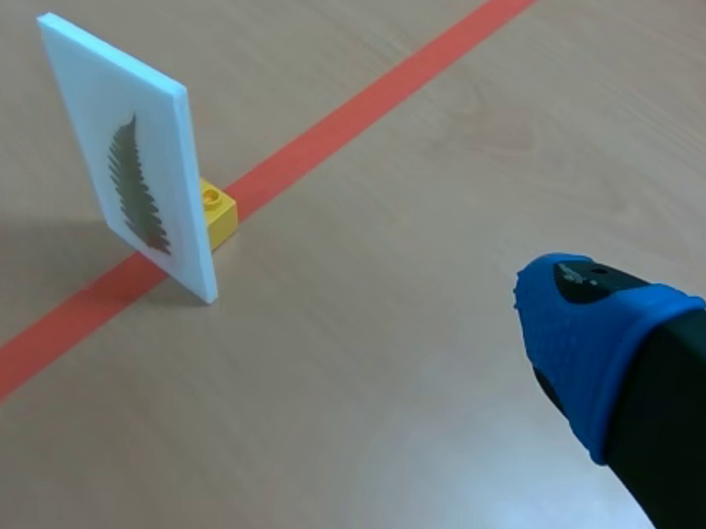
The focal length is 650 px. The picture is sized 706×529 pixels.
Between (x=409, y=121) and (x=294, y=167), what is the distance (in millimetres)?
68

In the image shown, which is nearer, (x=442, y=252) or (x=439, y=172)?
(x=442, y=252)

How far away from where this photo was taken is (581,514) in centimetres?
24.2

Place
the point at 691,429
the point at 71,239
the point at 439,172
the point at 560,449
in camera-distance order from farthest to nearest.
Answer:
the point at 439,172 → the point at 71,239 → the point at 560,449 → the point at 691,429

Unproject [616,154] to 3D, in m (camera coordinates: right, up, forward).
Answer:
(0.135, 0.057, 0.338)

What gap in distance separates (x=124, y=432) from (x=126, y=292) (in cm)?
6.2

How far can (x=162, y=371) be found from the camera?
0.845 feet

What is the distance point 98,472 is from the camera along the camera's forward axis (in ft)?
0.77

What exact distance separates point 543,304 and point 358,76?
10.80 inches

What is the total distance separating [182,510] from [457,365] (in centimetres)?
12.2

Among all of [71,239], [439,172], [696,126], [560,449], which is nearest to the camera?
[560,449]

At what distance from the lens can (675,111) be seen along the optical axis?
14.09 inches

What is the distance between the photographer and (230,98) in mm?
341

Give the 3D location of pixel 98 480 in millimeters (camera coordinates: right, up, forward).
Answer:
(-95, -80, 234)

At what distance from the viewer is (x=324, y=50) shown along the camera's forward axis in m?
0.37

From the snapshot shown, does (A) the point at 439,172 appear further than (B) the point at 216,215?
Yes

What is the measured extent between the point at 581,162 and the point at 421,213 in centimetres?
9.1

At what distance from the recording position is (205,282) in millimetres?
262

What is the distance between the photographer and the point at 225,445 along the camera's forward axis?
24.4cm

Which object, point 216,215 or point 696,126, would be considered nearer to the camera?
point 216,215

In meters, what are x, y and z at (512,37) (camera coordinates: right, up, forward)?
(0.093, 0.134, 0.382)

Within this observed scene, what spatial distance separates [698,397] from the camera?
7.9 cm

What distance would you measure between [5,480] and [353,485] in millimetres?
129
